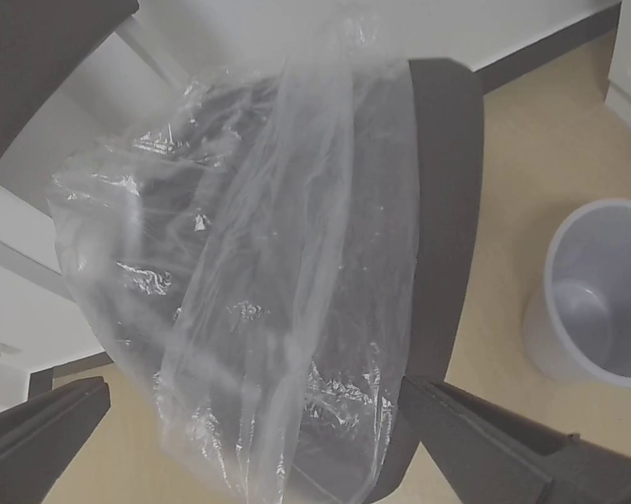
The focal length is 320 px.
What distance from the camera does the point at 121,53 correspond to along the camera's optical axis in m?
0.432

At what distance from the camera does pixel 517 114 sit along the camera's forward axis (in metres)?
0.724

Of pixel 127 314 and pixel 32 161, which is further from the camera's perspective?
pixel 32 161

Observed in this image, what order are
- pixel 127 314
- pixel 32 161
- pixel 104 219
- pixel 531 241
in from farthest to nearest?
1. pixel 531 241
2. pixel 32 161
3. pixel 104 219
4. pixel 127 314

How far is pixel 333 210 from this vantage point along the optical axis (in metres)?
0.176

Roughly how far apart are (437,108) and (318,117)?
0.122m

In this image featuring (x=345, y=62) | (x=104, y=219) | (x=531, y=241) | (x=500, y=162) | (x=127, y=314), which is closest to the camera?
(x=127, y=314)

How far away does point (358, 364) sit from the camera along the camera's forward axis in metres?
0.152

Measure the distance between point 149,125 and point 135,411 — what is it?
0.784m

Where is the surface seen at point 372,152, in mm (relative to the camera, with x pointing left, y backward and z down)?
(-38, -202, -63)

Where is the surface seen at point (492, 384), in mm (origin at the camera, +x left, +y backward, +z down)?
(-315, -528, 232)

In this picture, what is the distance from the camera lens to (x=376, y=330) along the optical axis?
0.163 meters

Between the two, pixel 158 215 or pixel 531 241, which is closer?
pixel 158 215

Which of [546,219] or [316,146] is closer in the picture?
[316,146]

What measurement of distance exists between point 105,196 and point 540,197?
77.0cm

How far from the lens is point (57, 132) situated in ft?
1.303

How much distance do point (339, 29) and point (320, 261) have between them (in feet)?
0.828

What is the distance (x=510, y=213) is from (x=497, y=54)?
41.4 cm

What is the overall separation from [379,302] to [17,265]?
14.56 inches

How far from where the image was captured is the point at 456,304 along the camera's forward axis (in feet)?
0.647

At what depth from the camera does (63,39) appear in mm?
238

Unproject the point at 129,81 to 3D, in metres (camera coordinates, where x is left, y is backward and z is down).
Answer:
(0.337, -0.480, -0.318)

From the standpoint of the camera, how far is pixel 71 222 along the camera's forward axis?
7.81 inches
